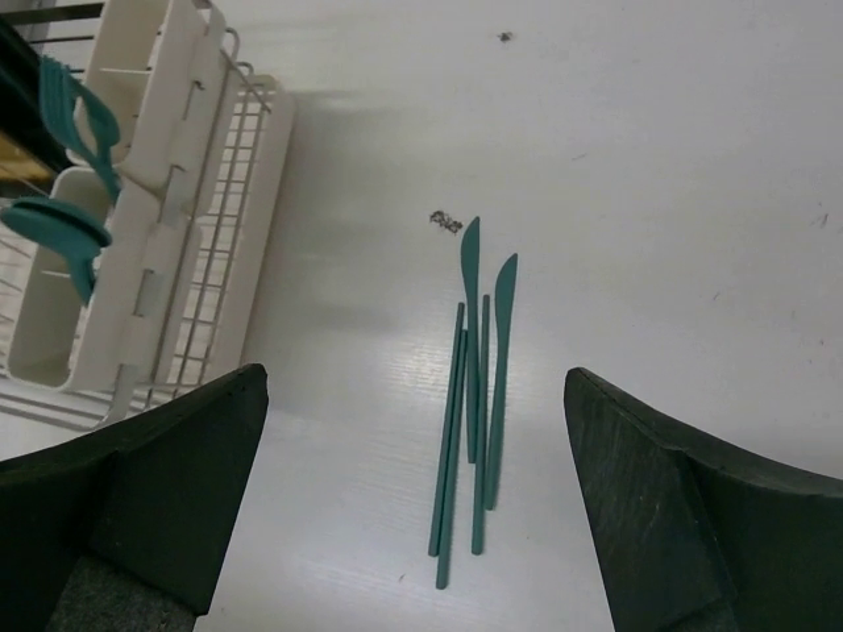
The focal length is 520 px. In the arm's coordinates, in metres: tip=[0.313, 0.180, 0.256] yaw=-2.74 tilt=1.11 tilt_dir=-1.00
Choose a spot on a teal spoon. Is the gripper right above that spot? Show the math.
Teal spoon: pixel (57, 224)
Going straight down, the gripper lands at: (534, 405)
Offset right in the image ≈ -0.178 m
Offset up in the image ≈ 0.075 m
Image right, in the arm's axes = (cos(yaw), sin(yaw)) = (cos(-2.74), sin(-2.74)) = (-0.920, -0.391)
Image up, in the arm's axes = (-sin(yaw), cos(yaw)) = (0.391, -0.920)
Move = offset right × image right + offset up × image up = -0.178 × (-0.920, -0.391) + 0.075 × (0.391, -0.920) = (0.193, 0.001) m
New position = tip + move = (0.313, 0.180) + (0.193, 0.001) = (0.506, 0.181) m
Distance to move = √(0.193² + 0.001²) = 0.193 m
Lined up (within 0.02 m)? 0.193 ≥ 0.02, so no
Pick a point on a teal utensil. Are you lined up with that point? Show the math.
Teal utensil: pixel (505, 286)
Going straight down, the gripper lands at: (534, 405)
Offset right in the image ≈ -0.018 m
Offset up in the image ≈ 0.090 m
Image right, in the arm's axes = (cos(yaw), sin(yaw)) = (cos(-2.74), sin(-2.74)) = (-0.920, -0.391)
Image up, in the arm's axes = (-sin(yaw), cos(yaw)) = (0.391, -0.920)
Move = offset right × image right + offset up × image up = -0.018 × (-0.920, -0.391) + 0.090 × (0.391, -0.920) = (0.052, -0.076) m
New position = tip + move = (0.313, 0.180) + (0.052, -0.076) = (0.365, 0.104) m
Distance to move = √(0.052² + (-0.076)²) = 0.092 m
Lined up (within 0.02 m)? 0.092 ≥ 0.02, so no
